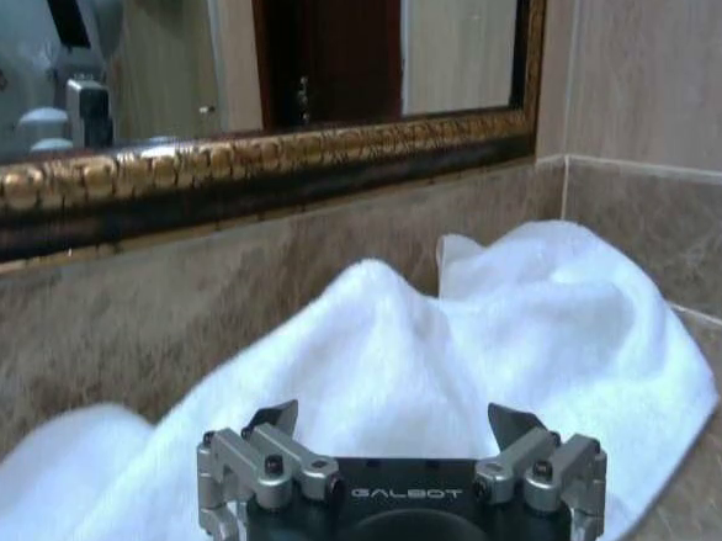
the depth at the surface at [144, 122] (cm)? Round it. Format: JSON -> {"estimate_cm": 216}
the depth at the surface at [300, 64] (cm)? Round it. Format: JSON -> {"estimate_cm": 133}
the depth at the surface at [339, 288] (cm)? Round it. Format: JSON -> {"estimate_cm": 28}
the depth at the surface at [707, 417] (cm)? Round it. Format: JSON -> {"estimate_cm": 30}
